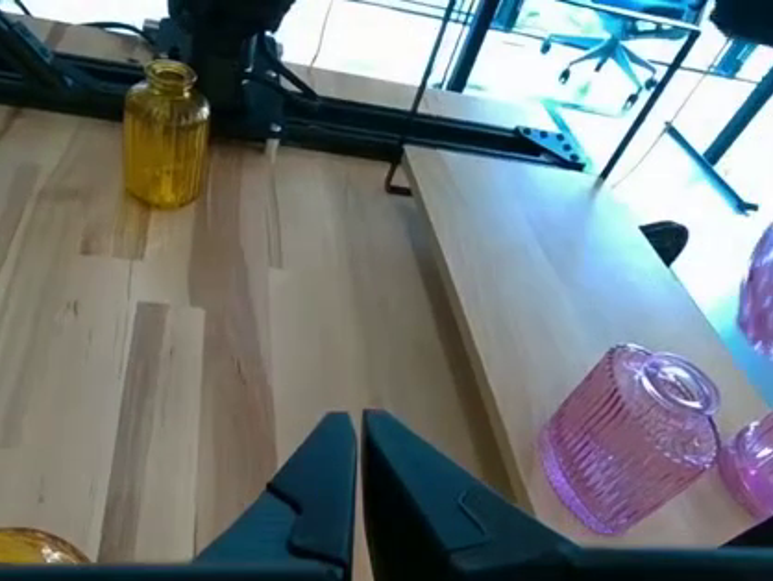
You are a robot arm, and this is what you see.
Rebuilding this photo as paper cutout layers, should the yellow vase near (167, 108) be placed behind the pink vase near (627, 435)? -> yes
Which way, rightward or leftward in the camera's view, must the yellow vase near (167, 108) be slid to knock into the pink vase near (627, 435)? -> rightward
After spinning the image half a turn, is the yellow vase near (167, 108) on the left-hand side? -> no
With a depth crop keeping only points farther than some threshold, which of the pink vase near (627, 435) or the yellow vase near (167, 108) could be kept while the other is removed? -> the yellow vase
